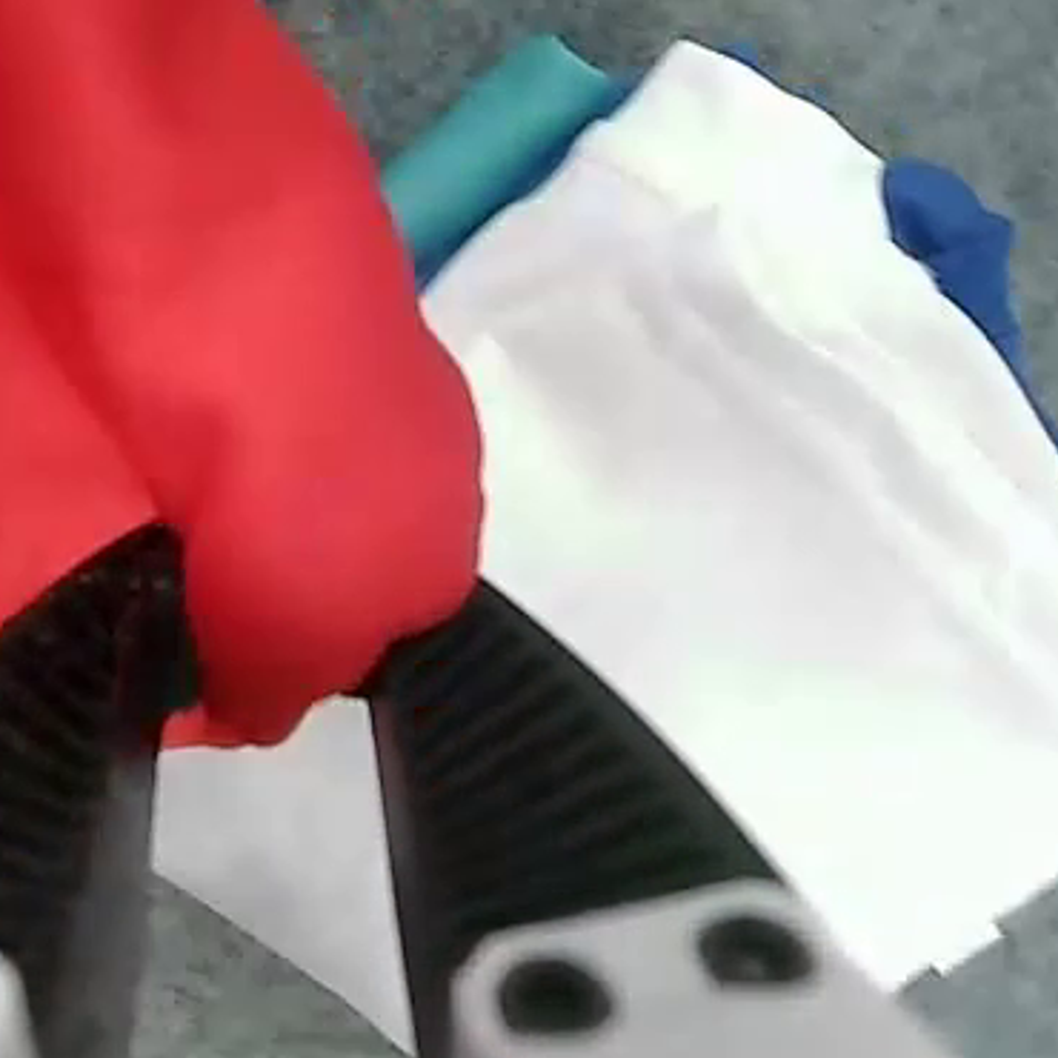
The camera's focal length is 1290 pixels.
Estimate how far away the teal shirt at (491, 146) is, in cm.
23.6
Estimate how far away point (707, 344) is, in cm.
21.7
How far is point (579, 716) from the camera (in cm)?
10.2
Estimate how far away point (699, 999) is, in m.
0.07
